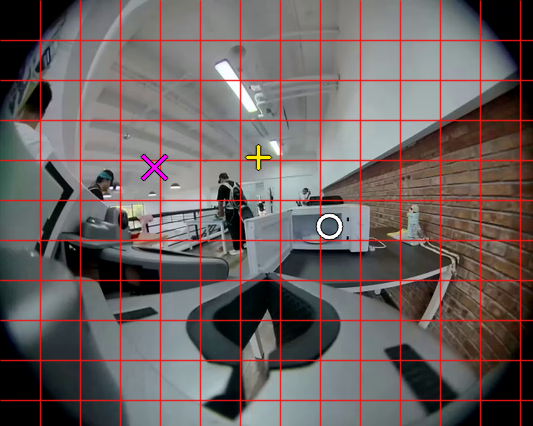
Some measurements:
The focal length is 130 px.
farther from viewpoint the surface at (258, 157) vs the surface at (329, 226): The surface at (258, 157)
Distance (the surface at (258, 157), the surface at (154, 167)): 458 centimetres
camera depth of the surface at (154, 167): 410 centimetres
